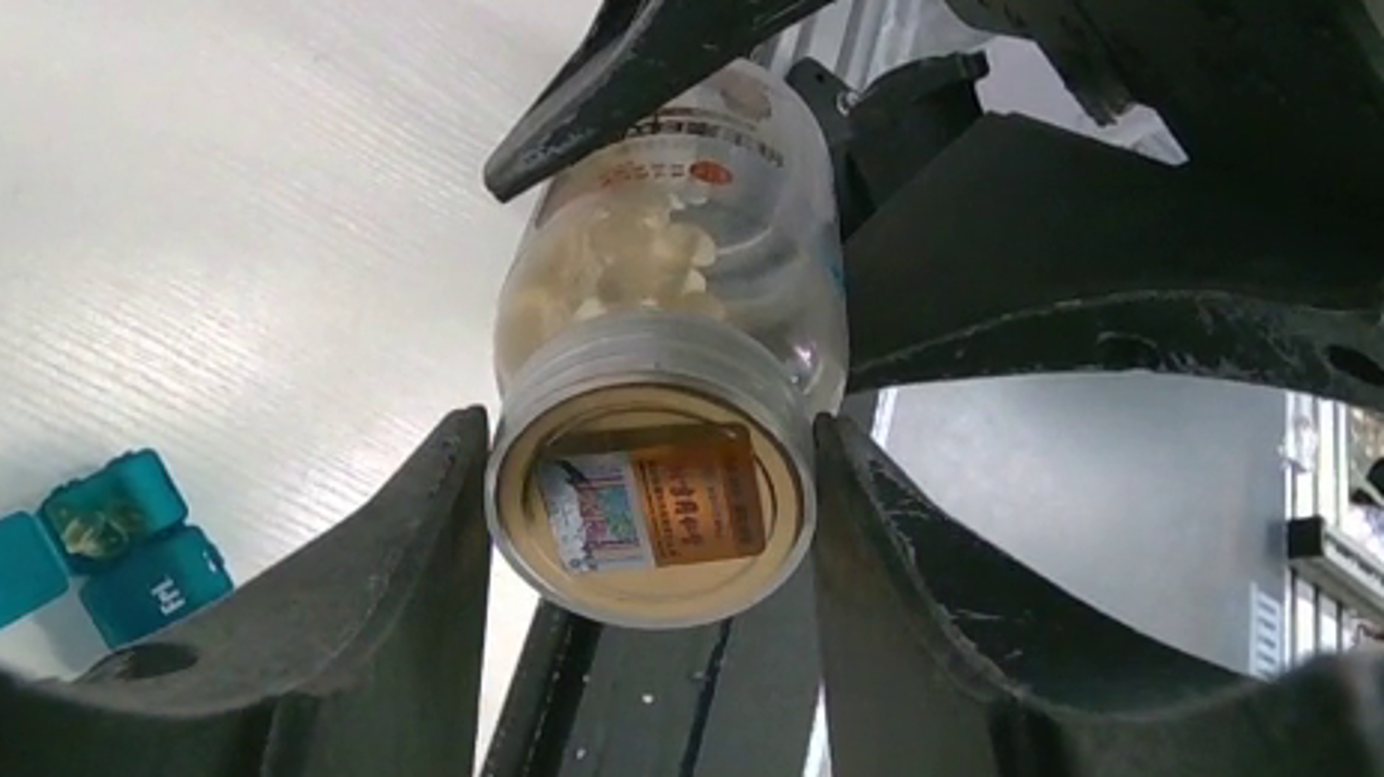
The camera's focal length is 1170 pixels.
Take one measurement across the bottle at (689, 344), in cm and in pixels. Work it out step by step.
Actual size ≈ 4.9 cm
Endpoints: (498, 335), (844, 352)
Size in pixels = √((844 - 498)² + (352 - 335)²) = 346 px
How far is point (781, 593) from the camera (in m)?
0.54
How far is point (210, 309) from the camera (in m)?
0.42
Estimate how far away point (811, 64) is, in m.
0.64
